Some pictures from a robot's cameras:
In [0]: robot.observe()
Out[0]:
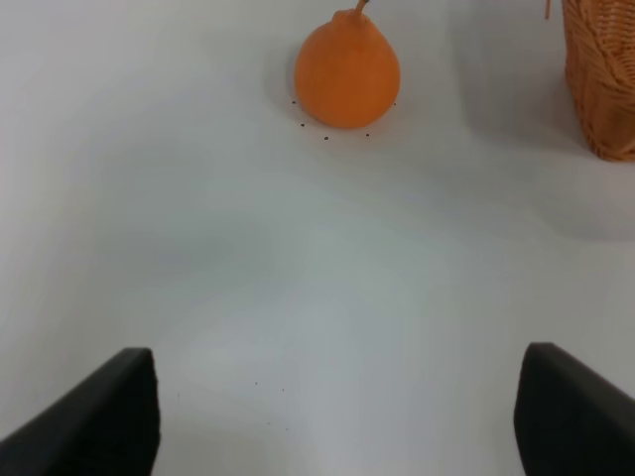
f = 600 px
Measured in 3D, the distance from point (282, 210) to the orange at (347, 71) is 114 mm.
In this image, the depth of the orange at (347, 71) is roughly 448 mm.
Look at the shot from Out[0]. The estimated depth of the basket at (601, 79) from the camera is 424 mm.
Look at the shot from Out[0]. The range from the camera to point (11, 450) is 83 mm.
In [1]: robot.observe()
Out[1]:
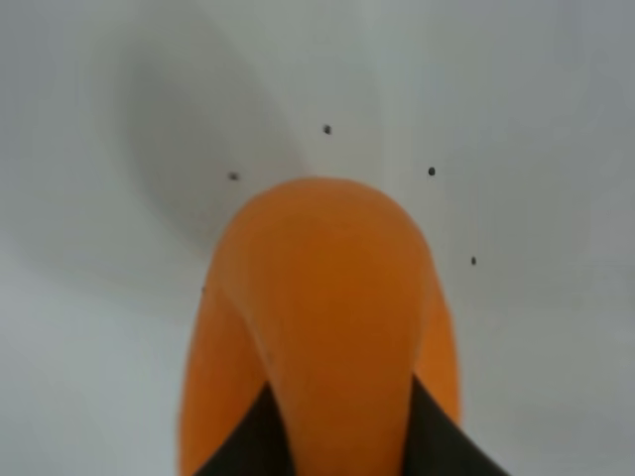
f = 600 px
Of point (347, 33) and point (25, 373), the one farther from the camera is point (25, 373).
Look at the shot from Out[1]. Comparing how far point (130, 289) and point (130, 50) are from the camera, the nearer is point (130, 50).
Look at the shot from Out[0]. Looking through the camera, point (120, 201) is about 450 mm away.
